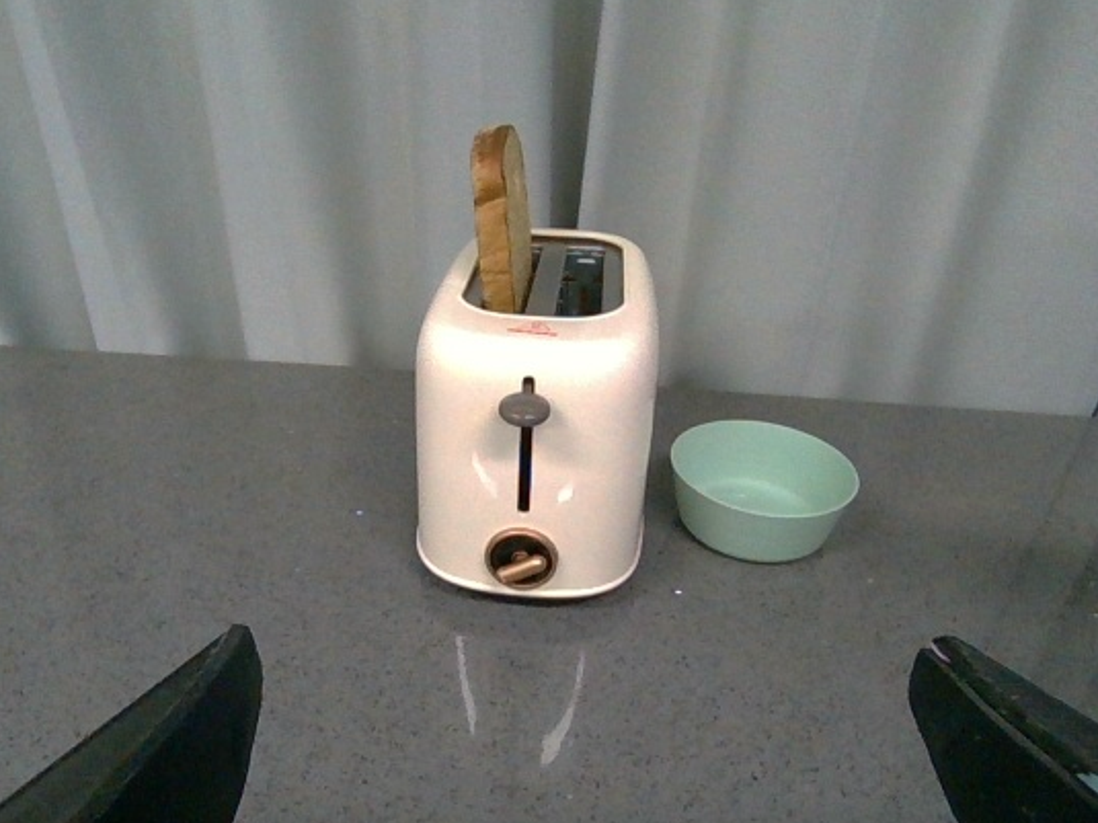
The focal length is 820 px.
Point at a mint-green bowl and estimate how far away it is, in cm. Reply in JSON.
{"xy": [764, 487], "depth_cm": 58.8}
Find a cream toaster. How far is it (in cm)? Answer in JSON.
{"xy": [536, 399], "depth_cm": 38.3}
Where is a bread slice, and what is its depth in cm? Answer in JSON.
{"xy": [495, 152], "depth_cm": 42.2}
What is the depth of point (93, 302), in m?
0.748
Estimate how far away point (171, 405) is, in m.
0.696
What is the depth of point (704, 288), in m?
0.700
